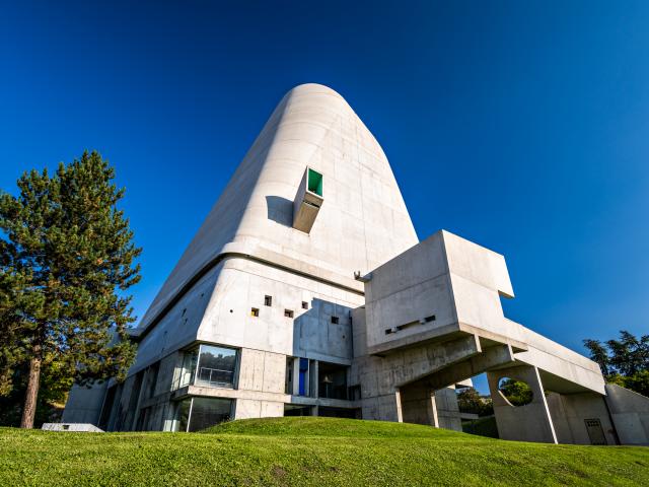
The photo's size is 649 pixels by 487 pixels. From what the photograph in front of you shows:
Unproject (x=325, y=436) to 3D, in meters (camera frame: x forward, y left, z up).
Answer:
(11.81, -0.02, -6.04)

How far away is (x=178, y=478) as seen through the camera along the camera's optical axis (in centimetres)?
653

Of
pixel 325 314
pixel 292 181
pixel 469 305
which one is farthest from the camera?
pixel 292 181

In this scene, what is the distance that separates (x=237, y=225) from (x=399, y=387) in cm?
1505

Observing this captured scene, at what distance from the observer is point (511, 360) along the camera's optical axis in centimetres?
2025

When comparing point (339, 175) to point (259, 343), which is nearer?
point (259, 343)

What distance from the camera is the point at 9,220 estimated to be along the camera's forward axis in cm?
1538

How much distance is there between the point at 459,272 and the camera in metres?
20.8

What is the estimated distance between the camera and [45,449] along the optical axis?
7.06 m

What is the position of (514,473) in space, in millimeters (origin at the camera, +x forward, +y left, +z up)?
(10156, -5114, -6178)

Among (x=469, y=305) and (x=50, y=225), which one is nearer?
(x=50, y=225)

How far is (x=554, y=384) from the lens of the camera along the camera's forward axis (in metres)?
27.3

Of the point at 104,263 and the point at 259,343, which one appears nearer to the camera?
the point at 104,263

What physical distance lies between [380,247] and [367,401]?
1425 centimetres

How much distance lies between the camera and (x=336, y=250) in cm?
3016

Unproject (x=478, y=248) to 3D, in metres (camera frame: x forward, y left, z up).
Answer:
(23.16, -9.42, -0.28)

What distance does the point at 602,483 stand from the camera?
35.4ft

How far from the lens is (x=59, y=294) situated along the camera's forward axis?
15875mm

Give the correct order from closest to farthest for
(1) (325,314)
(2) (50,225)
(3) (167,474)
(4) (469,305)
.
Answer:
(3) (167,474) < (2) (50,225) < (4) (469,305) < (1) (325,314)

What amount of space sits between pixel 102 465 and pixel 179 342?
52.1ft

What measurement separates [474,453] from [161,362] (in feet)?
62.9

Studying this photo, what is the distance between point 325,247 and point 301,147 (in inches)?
432

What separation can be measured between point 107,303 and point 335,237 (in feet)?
57.9
